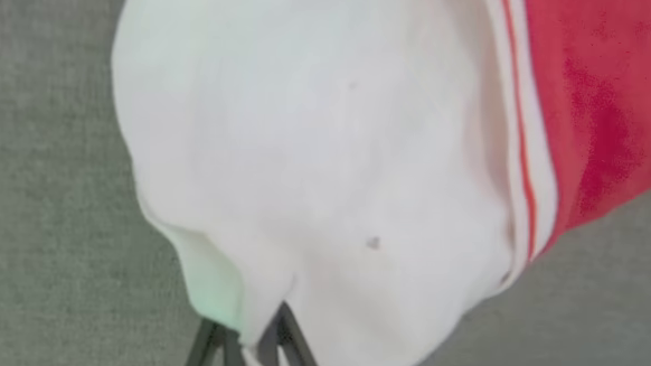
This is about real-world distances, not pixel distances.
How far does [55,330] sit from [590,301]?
169mm

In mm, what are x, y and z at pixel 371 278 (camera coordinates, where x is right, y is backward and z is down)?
(11, -130, 23)

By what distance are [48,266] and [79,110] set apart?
3.9 centimetres

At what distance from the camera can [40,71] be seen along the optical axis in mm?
116

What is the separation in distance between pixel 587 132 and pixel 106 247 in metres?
0.133

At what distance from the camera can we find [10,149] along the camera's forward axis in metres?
0.117

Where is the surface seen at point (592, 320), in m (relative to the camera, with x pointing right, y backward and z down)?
(0.091, -0.196, 0.048)

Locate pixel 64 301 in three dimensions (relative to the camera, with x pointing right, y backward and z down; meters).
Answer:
(-0.065, -0.129, 0.030)

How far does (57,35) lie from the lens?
0.116 meters

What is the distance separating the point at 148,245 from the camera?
0.132 m

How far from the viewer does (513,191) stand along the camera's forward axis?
148mm

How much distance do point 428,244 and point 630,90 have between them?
0.077 m

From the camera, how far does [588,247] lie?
18.8 centimetres

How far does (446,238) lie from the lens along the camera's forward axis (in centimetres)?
14.1

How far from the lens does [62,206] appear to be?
0.123 m

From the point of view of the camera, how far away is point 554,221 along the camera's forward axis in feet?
0.512
